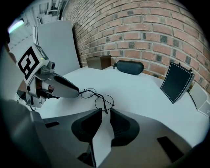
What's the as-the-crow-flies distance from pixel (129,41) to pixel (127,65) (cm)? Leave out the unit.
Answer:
17.3
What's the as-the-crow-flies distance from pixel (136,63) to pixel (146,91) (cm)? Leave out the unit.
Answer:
15.3
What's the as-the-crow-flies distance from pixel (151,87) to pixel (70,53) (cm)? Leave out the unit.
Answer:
92.3
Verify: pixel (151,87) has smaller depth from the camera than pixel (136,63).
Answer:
Yes.
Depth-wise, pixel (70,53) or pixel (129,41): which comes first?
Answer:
pixel (129,41)
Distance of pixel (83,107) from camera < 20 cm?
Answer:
Yes.
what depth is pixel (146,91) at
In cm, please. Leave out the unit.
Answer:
15.4
